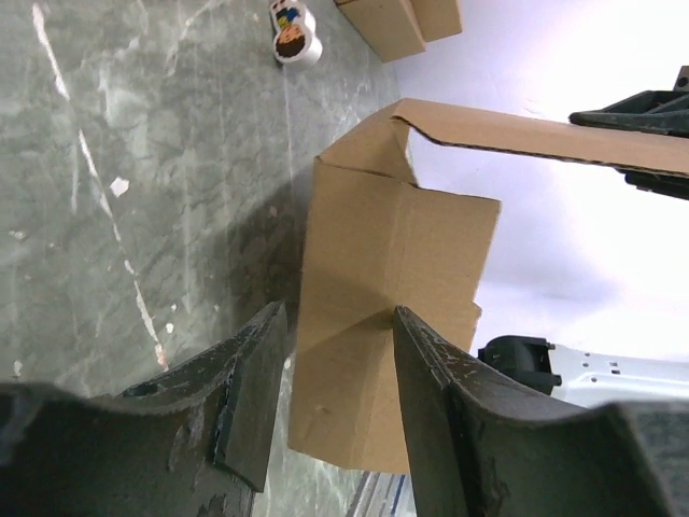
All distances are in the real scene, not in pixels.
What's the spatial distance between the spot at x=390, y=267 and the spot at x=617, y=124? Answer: roughly 18 cm
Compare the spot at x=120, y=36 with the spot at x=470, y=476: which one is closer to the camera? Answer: the spot at x=470, y=476
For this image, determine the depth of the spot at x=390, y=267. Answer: roughly 15 cm
